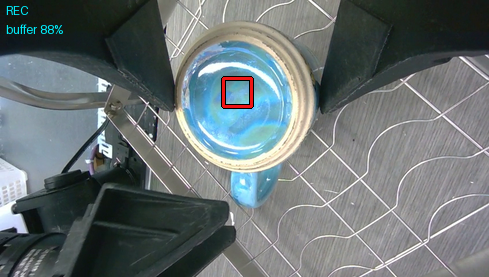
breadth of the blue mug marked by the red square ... 3.0 inches
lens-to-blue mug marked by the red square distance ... 5.3 inches
